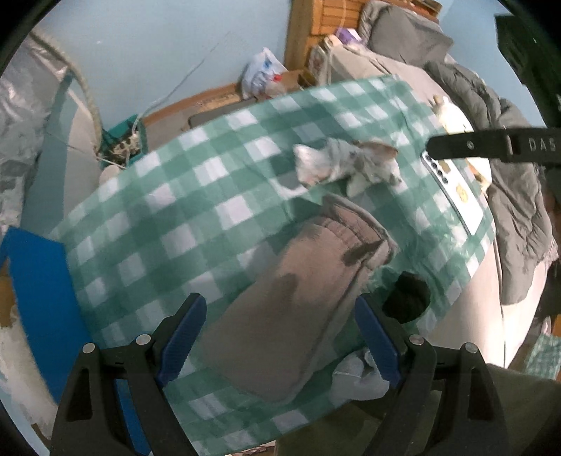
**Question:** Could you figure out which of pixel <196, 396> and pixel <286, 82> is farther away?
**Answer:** Pixel <286, 82>.

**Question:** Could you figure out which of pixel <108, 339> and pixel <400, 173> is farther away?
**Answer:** Pixel <400, 173>.

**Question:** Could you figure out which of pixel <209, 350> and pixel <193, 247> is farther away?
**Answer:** Pixel <193, 247>.

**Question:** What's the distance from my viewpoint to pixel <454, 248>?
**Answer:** Roughly 238 mm.

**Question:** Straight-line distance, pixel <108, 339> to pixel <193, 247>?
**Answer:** Roughly 169 mm.

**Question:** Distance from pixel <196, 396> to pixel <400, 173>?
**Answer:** Roughly 381 mm.

